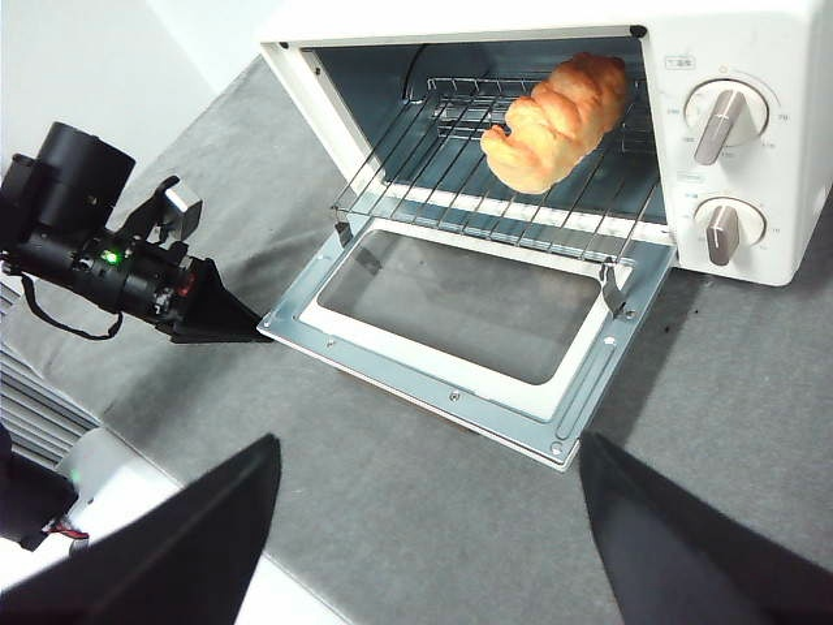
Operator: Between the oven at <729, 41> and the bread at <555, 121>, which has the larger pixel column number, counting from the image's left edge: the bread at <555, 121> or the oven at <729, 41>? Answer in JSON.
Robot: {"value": "the oven"}
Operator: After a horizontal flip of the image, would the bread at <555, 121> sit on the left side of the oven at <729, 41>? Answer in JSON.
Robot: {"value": "no"}
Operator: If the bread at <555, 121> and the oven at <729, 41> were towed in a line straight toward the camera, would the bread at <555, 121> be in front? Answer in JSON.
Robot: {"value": "no"}
